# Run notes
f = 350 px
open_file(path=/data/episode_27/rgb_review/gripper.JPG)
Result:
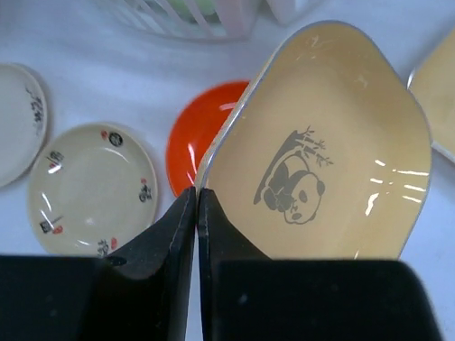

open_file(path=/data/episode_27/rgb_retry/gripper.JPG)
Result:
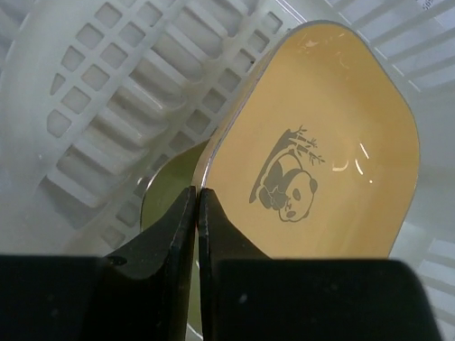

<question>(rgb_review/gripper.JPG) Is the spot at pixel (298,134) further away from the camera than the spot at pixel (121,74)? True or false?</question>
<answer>false</answer>
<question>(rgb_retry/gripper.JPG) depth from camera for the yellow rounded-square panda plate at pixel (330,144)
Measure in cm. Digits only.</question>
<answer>21.7</answer>
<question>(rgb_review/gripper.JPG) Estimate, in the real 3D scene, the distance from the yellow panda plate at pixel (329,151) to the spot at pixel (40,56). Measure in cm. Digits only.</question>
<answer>37.0</answer>
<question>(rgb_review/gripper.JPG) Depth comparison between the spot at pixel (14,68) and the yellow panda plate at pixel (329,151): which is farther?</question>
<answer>spot at pixel (14,68)</answer>
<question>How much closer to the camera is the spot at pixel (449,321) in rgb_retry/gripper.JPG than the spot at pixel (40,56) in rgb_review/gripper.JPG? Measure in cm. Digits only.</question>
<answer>14.5</answer>
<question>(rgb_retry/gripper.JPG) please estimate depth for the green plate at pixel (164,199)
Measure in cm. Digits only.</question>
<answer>25.7</answer>
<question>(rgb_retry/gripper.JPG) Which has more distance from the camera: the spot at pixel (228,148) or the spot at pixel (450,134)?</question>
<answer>spot at pixel (450,134)</answer>
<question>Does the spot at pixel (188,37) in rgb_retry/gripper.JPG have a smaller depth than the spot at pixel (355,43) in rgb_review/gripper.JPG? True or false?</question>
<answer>false</answer>
